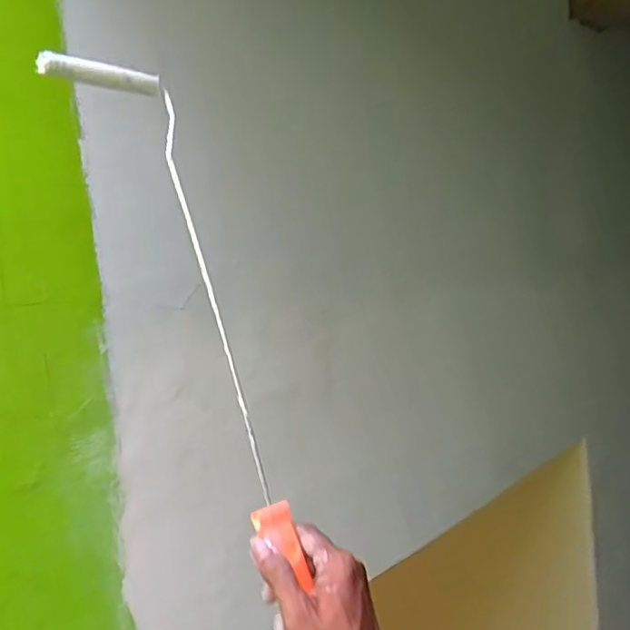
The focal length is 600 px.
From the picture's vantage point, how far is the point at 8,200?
0.66 meters

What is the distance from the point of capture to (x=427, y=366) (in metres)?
1.78

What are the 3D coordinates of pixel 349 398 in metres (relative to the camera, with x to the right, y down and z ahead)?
(0.072, 0.173, 1.229)

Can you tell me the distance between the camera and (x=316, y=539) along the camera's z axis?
48.0 cm

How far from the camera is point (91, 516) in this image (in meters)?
0.75

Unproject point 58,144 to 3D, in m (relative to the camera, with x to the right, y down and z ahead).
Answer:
(-0.295, -0.196, 0.684)

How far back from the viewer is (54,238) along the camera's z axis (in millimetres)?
689

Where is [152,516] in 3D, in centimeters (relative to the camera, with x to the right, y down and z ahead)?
(-22.8, 28.2, 83.5)

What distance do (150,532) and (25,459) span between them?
0.730 ft

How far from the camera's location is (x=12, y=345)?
2.207 feet

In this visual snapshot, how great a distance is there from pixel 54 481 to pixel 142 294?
9.97 inches

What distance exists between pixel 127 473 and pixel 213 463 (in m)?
0.12

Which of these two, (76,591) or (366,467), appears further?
(366,467)

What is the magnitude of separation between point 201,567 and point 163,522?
0.288 ft

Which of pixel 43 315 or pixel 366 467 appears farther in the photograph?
pixel 366 467

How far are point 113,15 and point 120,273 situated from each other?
1.353ft

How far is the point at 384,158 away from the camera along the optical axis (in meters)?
1.29

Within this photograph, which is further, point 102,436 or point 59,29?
point 102,436

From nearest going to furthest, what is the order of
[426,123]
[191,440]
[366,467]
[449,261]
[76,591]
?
[76,591]
[191,440]
[366,467]
[426,123]
[449,261]

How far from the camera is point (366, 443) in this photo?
1243 millimetres

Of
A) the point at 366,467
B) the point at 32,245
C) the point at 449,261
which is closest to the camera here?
the point at 32,245

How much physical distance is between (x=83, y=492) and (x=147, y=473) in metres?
0.10

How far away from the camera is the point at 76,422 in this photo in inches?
28.78
